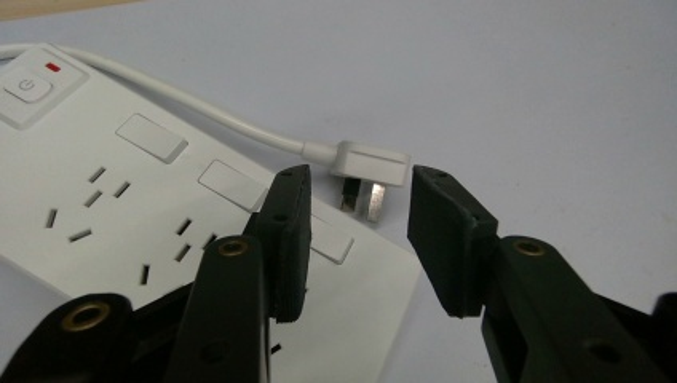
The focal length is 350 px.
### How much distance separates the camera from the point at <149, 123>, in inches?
Roughly 6.3 inches

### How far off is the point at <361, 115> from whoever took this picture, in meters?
Roughly 0.215 meters

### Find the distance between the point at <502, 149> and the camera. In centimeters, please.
Roughly 22.5 centimeters

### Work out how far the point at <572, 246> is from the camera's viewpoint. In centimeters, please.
Roughly 20.6 centimeters

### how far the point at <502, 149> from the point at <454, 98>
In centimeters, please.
Roughly 4.7 centimeters

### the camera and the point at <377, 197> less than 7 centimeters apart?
Nope

